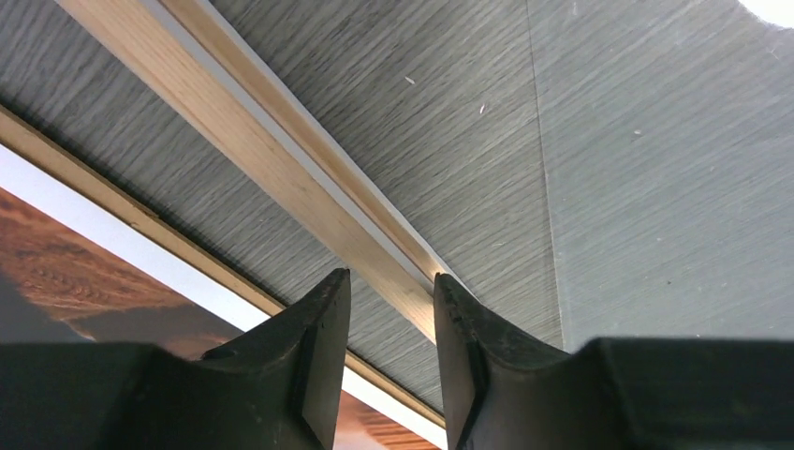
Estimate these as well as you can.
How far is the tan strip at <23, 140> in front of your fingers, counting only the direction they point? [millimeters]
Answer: 17 mm
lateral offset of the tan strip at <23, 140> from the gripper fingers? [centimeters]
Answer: 11.2 cm left
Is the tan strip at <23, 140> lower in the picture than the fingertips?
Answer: no
